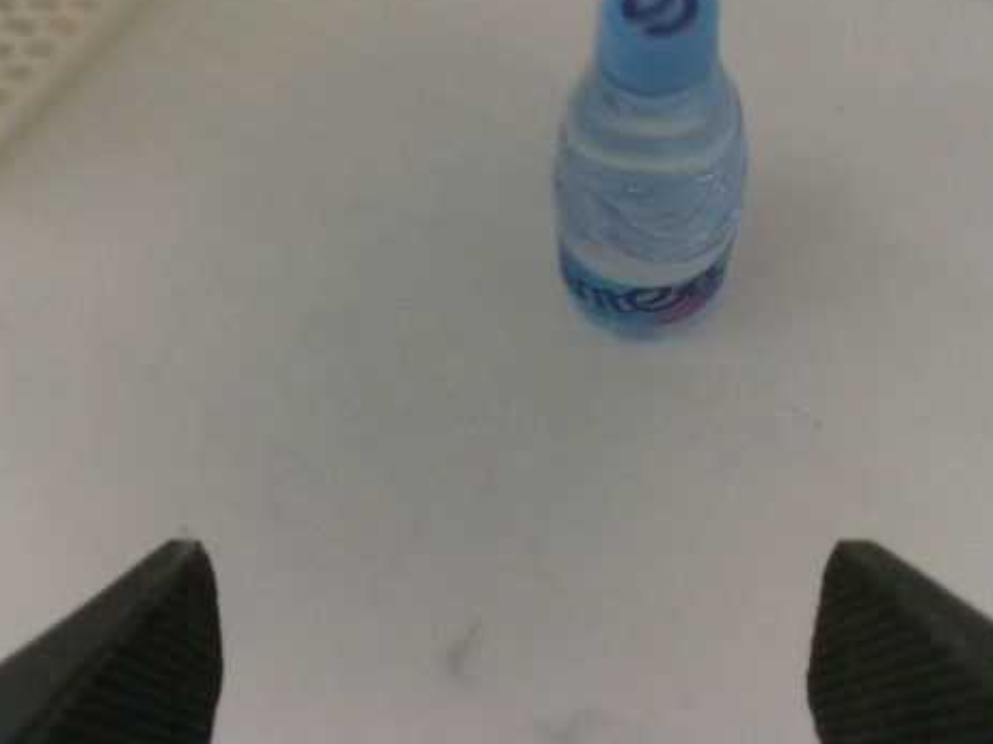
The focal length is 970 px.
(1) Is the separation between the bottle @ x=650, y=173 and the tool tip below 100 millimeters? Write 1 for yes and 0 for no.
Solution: 0
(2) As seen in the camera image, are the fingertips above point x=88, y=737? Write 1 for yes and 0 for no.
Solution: 1
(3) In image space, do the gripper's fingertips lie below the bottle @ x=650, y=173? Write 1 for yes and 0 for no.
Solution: 1
